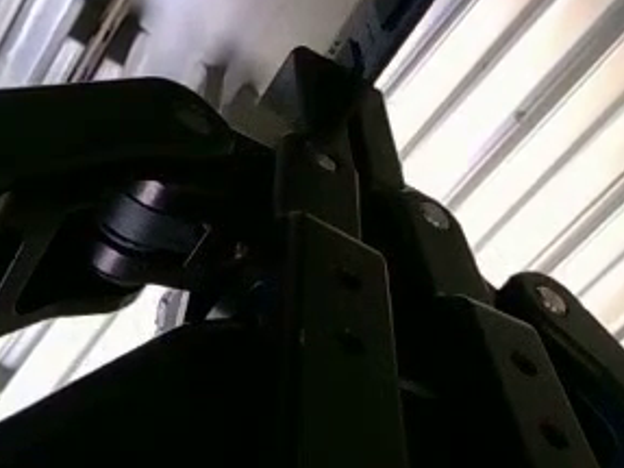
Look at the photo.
Is it the case that the spot at (438, 25) is closer to the camera than the spot at (583, 355)?
Answer: no
Is it the case that the spot at (381, 244) is closer to the camera than the spot at (164, 371)?
Answer: no
Based on this photo, what's the distance between the spot at (103, 275) and the spot at (316, 231)? Round it. Tell me briefly.
Answer: The estimated distance from the spot at (316, 231) to the spot at (103, 275) is 3cm.
Looking at this photo, what's the depth of the spot at (316, 231)? Round it. Tell me briefly.
Answer: The depth of the spot at (316, 231) is 10cm.
How far is the spot at (103, 275) from where the picture was taken? Round it. Tell me briefly.
Answer: From the viewpoint of this photo, the spot at (103, 275) is 11cm away.
How far is the spot at (329, 223) from where the picture was taken? Round it. Tell me briefly.
Answer: The estimated depth of the spot at (329, 223) from the camera is 11cm.
Judging from the image, how far is the spot at (329, 223) from the spot at (164, 371)? Round it. Tell me briefly.
Answer: The segment joining the spot at (329, 223) and the spot at (164, 371) has a length of 3cm.
